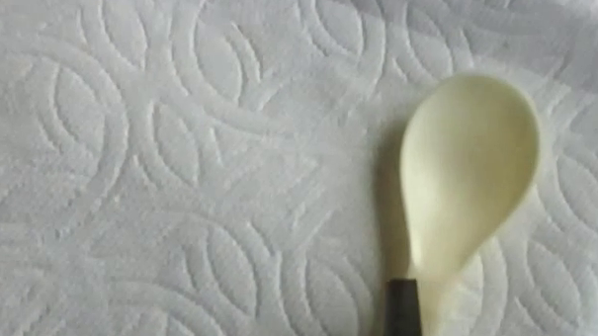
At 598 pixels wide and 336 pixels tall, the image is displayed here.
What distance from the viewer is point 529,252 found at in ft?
0.587

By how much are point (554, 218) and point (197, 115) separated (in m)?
0.097

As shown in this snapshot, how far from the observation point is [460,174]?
179mm

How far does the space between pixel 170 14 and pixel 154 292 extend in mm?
74

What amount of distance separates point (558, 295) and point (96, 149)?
0.124 meters

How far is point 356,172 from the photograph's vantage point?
18.9cm

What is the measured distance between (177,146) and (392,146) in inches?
2.19

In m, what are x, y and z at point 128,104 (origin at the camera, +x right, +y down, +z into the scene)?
(-0.044, -0.016, 0.198)

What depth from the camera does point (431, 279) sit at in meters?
0.173

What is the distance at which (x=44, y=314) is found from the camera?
0.607ft

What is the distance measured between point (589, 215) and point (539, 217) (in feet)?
0.045

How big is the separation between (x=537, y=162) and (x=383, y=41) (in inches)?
2.10

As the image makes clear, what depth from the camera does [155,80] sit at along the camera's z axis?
200mm

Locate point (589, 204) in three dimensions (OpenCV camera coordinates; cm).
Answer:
(7.6, 0.9, 18.2)

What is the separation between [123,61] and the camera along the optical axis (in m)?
0.202

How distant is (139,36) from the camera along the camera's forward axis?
0.667 ft

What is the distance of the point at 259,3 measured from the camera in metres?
0.204

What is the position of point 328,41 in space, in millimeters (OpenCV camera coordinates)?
(8, -34, 200)
